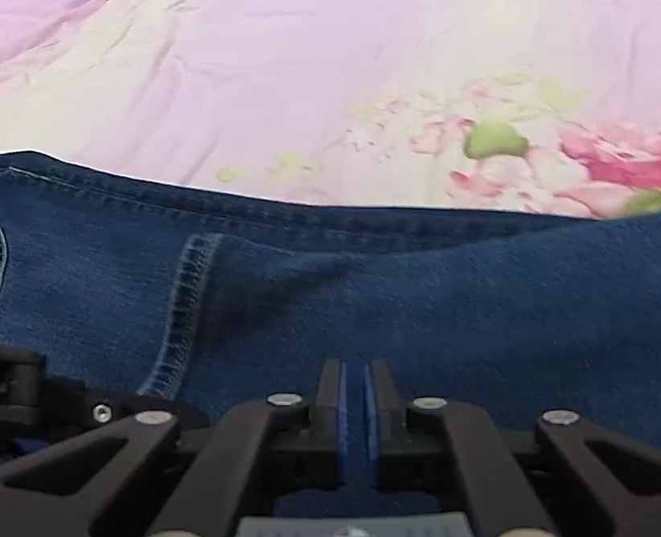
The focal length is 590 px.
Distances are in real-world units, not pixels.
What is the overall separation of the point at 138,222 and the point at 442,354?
0.190 m

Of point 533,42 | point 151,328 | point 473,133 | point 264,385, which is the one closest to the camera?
point 264,385

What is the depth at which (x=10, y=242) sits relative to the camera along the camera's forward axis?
1.124 feet

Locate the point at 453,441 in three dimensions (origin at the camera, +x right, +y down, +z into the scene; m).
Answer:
(0.018, 0.025, 0.085)

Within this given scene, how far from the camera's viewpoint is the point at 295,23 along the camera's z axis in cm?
49.8

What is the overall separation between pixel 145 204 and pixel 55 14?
0.558m

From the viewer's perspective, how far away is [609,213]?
0.832 feet

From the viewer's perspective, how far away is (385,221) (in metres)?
0.273

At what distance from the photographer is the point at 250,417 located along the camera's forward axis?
0.094 meters

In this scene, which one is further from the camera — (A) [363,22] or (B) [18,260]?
(A) [363,22]

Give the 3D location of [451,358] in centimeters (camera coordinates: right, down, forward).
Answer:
(4.3, 3.2, 21.1)

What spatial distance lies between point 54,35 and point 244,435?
0.752 meters

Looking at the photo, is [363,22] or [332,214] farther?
[363,22]

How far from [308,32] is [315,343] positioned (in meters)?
0.332

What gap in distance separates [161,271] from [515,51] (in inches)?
10.53

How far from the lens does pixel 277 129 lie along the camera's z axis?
1.247 feet

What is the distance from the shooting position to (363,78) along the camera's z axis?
39.8 centimetres

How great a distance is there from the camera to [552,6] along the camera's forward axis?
0.411 meters

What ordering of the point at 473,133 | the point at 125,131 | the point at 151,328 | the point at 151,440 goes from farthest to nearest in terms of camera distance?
1. the point at 125,131
2. the point at 473,133
3. the point at 151,328
4. the point at 151,440

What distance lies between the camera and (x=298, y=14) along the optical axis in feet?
1.663

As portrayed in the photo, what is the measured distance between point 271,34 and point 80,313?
0.311 m

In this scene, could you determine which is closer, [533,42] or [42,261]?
[42,261]

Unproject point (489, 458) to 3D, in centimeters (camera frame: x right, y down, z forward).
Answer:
(2.2, 2.6, 7.8)
